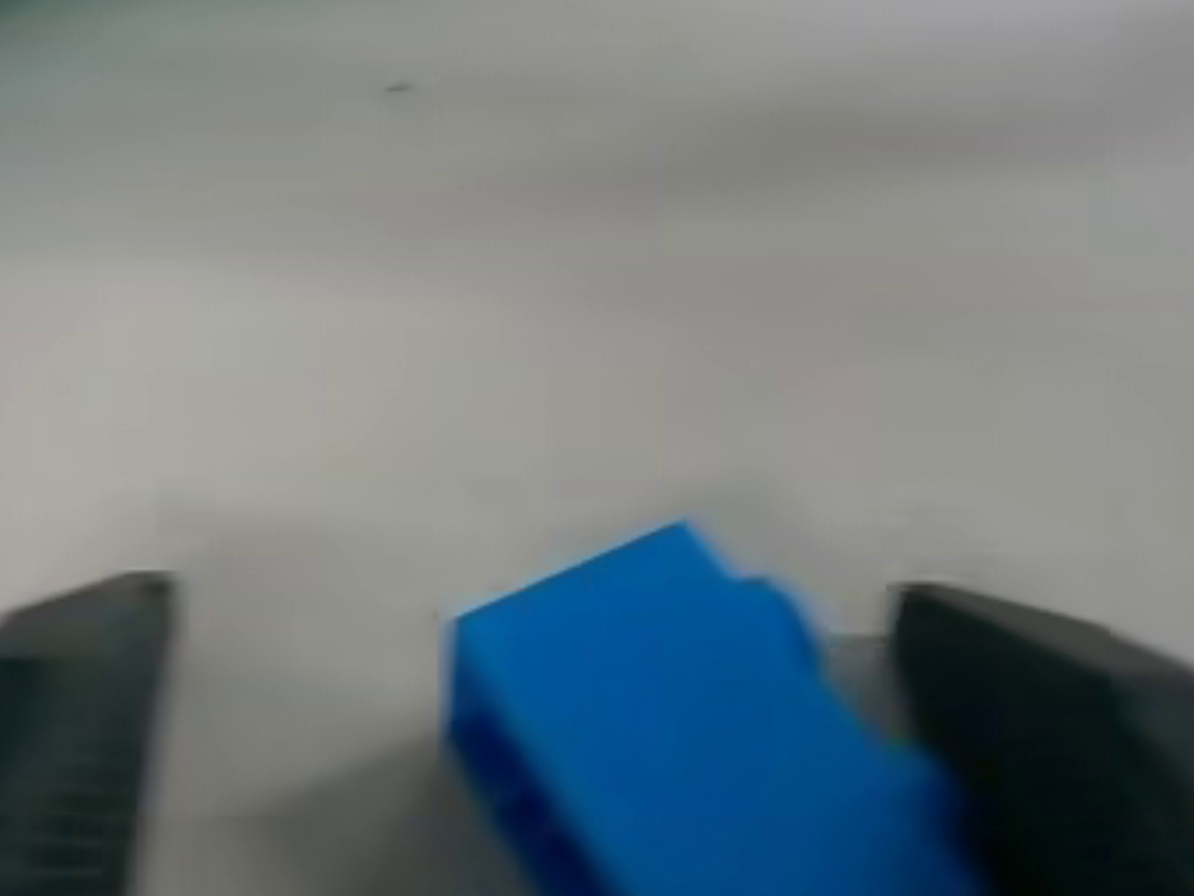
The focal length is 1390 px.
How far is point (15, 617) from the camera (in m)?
0.097
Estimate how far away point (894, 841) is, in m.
0.085
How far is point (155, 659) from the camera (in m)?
0.104
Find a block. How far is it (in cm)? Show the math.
Location: (702, 799)
Endpoints: (538, 891), (842, 697)
Size in pixels = sqrt((842 - 538)**2 + (891 - 697)**2) = 361 px
Real size ~ 2.5 cm
Depth = focal length * real size / size in pixels = 1390 * 2.5 / 361 = 9.6 cm
